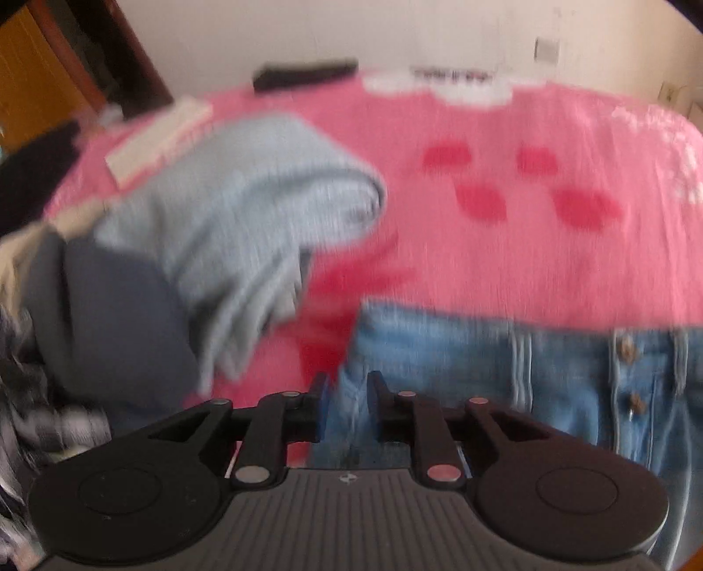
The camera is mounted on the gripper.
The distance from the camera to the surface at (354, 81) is 38 centimetres.
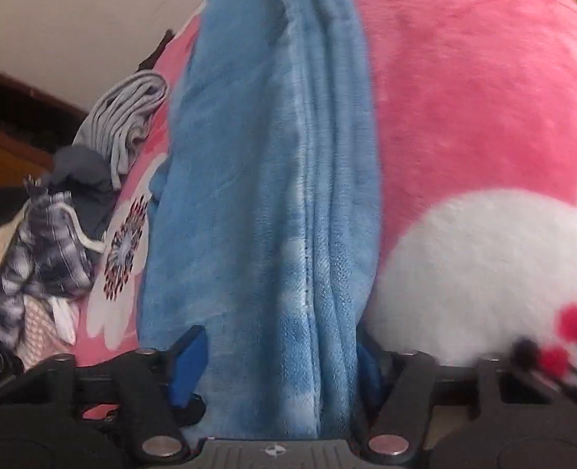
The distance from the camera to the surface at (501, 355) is 9 centimetres.
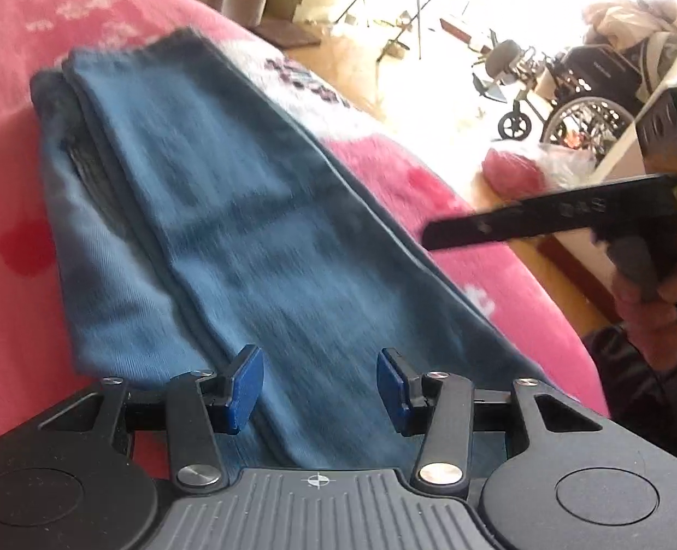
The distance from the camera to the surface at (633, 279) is 19 centimetres.
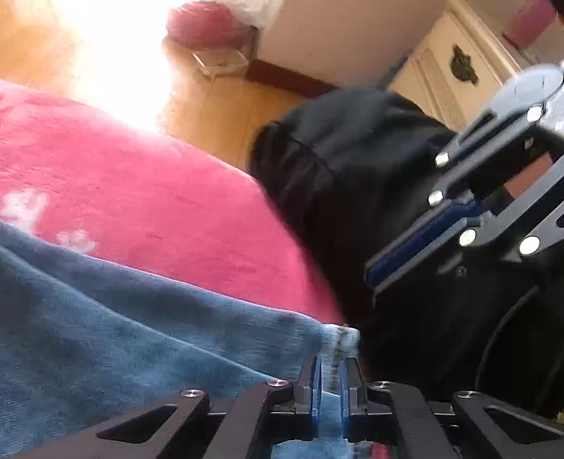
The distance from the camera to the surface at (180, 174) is 24 centimetres.
